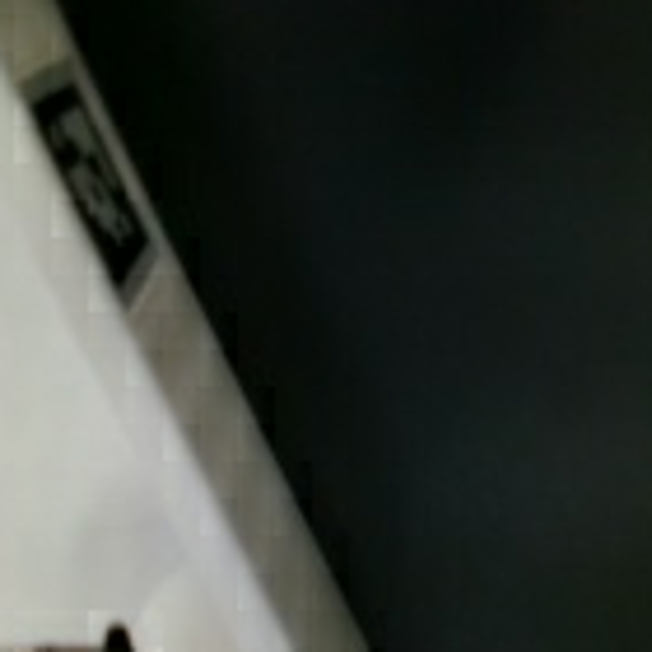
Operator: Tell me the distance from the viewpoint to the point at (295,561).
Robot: 0.141 meters.
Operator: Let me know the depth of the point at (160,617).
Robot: 0.147 meters.
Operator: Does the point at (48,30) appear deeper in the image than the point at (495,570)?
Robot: No.
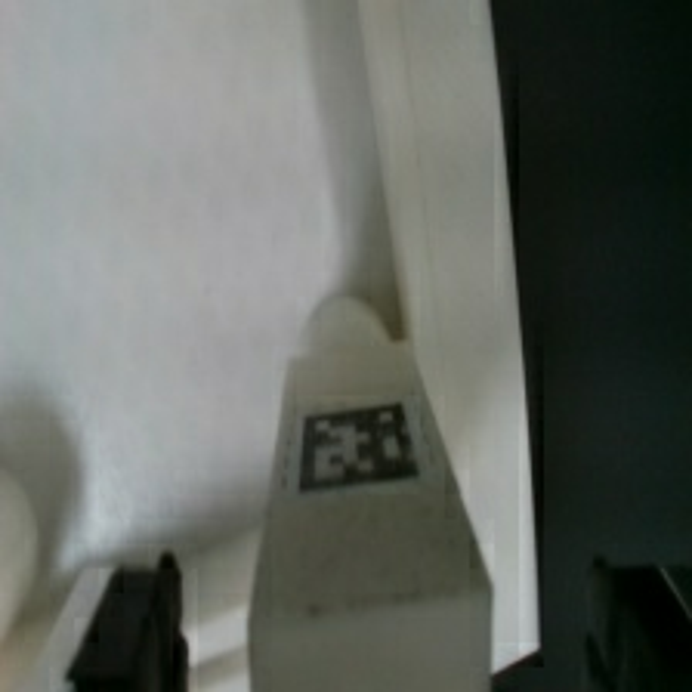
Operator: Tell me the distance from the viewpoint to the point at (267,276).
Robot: 0.145 meters.
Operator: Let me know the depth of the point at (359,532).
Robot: 0.082 meters.
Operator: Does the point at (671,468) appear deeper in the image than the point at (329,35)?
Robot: Yes.
